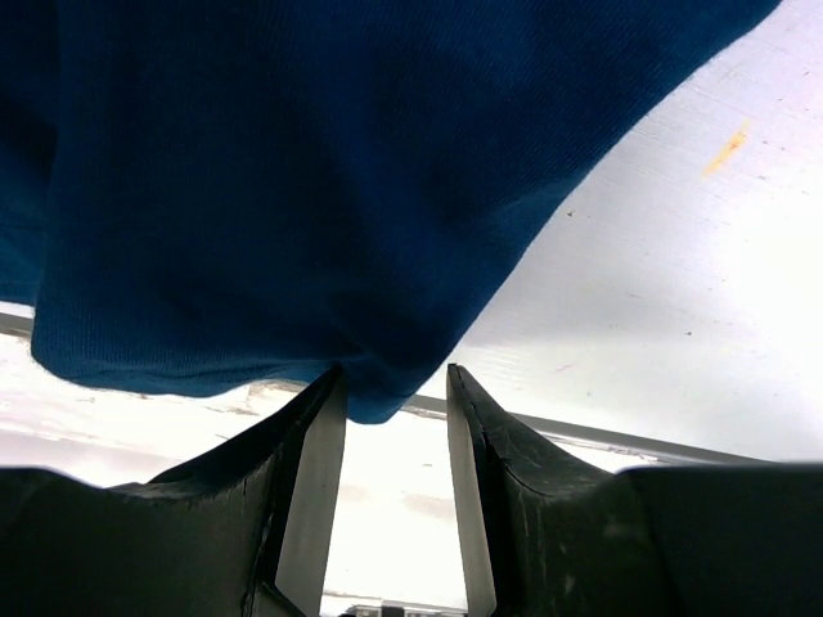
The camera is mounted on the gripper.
To be in line with the navy cloth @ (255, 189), the fingertips should slide 21mm to the left.
